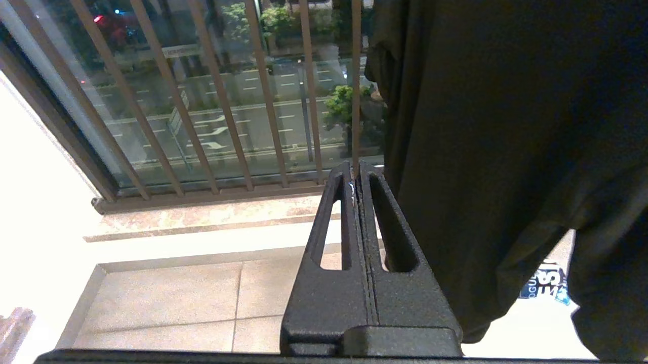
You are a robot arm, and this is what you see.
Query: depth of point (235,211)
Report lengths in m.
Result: 1.168 metres
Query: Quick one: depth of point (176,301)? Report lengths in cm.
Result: 122.9 centimetres
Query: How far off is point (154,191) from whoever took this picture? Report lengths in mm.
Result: 1167 millimetres
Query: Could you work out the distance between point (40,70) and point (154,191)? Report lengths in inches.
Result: 18.2 inches
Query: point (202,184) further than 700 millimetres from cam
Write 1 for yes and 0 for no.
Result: 1
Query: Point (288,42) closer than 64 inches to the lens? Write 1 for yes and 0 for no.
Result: 1
